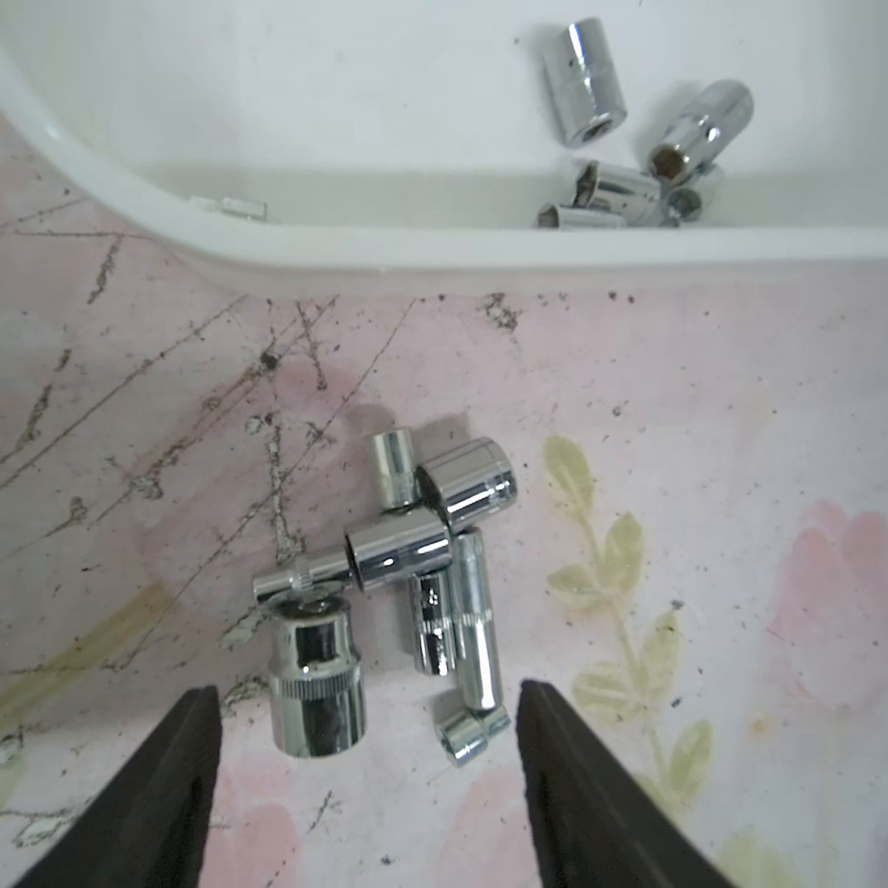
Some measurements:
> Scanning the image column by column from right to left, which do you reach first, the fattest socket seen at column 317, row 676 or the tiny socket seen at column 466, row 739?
the tiny socket
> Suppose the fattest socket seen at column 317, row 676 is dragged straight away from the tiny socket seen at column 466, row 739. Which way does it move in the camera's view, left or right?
left
